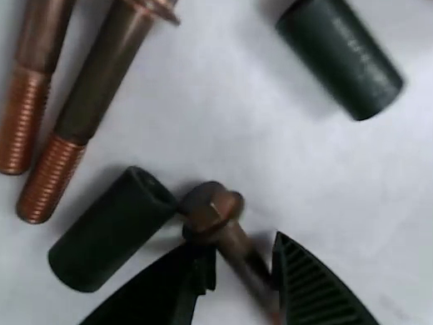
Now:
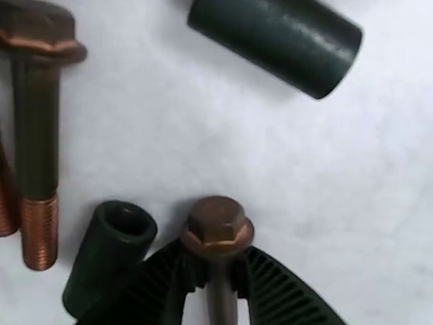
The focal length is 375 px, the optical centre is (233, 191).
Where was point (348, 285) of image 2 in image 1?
hidden
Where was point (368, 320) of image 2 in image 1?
out of view
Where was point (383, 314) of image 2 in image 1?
hidden
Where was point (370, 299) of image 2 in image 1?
hidden
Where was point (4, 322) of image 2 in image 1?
out of view
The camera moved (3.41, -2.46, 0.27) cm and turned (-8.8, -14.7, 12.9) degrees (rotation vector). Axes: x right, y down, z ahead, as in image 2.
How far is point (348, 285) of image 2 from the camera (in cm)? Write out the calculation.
In image 1: hidden, so can't triangulate
Depth by eye ≈ 13.0 cm
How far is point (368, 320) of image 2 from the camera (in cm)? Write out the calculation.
In image 1: out of view, so can't triangulate
Depth by eye ≈ 13.8 cm
